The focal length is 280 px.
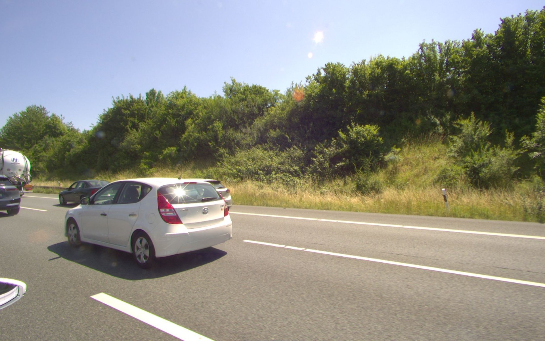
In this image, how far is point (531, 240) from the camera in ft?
21.5

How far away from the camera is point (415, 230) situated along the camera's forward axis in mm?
7949

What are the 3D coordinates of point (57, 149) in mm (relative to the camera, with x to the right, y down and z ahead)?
(-37246, -4323, 48251)

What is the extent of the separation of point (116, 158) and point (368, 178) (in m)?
31.8

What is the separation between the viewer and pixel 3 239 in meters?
6.79

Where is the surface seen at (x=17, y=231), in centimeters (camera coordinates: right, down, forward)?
(-716, 151, 780)

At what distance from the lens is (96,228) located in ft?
18.0

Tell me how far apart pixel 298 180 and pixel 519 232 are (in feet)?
41.1

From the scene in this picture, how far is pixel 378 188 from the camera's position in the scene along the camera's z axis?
1562 cm

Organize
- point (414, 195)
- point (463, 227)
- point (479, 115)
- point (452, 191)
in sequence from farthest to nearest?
1. point (479, 115)
2. point (452, 191)
3. point (414, 195)
4. point (463, 227)

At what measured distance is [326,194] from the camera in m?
16.9

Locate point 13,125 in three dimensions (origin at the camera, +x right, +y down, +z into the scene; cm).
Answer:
(-5405, -1011, 5801)

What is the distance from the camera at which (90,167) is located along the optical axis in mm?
38807

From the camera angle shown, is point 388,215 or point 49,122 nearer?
point 388,215

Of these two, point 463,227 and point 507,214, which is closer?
point 463,227

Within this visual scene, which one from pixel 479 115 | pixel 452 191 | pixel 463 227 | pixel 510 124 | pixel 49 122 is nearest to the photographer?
pixel 463 227

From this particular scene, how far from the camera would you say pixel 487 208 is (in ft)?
34.6

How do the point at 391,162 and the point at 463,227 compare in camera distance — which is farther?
the point at 391,162

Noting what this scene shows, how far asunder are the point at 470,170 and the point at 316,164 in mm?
8720

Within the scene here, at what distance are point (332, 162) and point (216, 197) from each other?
54.9 ft

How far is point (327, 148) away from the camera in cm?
2181

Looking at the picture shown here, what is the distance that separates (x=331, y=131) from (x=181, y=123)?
19.5 m

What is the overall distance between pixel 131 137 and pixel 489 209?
37.1 m
